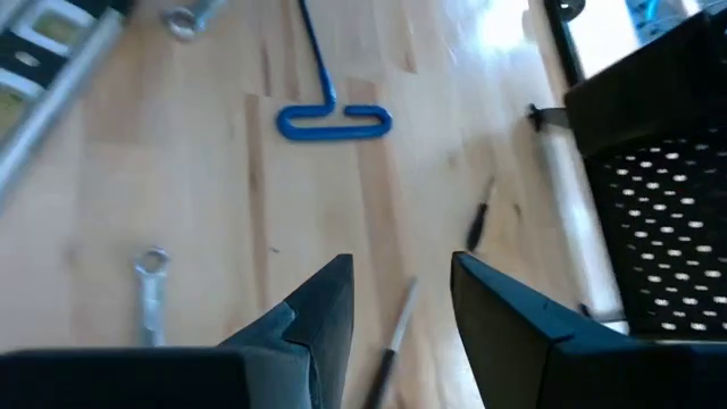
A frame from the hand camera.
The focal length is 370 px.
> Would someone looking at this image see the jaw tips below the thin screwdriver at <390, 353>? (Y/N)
N
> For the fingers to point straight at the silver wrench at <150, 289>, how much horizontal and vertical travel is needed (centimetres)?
Left: 12.7 centimetres; down: 5.3 centimetres
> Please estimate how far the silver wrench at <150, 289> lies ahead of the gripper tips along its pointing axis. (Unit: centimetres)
Approx. 6.8 centimetres
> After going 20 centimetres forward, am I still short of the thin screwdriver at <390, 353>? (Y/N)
N
